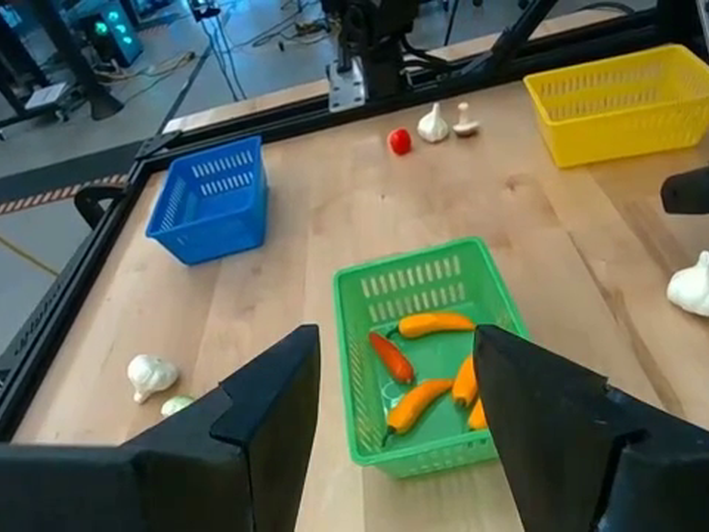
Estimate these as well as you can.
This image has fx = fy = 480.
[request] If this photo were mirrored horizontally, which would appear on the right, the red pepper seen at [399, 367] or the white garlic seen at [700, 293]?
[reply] The red pepper.
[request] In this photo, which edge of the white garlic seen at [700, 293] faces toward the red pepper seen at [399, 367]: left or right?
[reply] Left.
